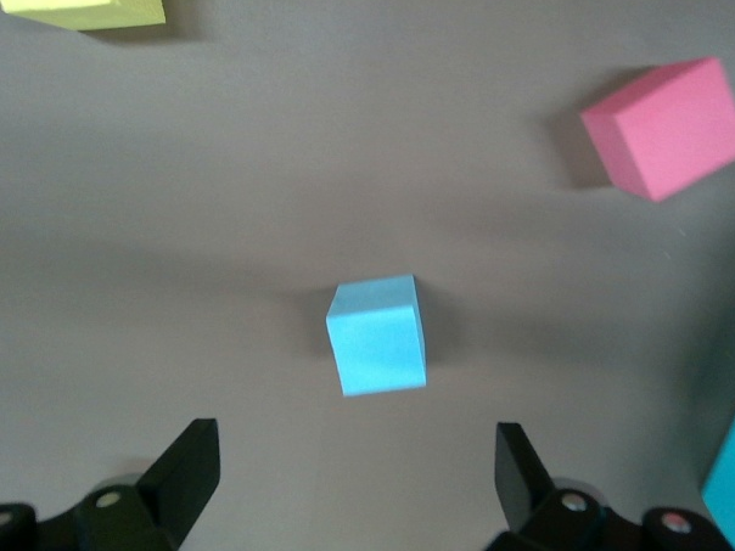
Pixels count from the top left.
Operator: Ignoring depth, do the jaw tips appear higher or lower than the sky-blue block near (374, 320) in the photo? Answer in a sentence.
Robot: In the photo, the jaw tips appear lower than the sky-blue block near (374, 320).
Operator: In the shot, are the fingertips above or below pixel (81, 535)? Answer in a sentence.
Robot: In the shot, the fingertips are above pixel (81, 535).
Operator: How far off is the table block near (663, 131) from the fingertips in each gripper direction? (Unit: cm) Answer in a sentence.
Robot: Your fingertips get to the table block near (663, 131) if you move the hand 16.9 cm to the right, 12.1 cm up and 11.9 cm forward.
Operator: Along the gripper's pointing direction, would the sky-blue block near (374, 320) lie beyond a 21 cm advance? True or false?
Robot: false
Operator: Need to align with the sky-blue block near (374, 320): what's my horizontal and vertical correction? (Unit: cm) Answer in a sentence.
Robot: You point straight at the sky-blue block near (374, 320) after moving 0.0 cm to the right and 0.4 cm up.
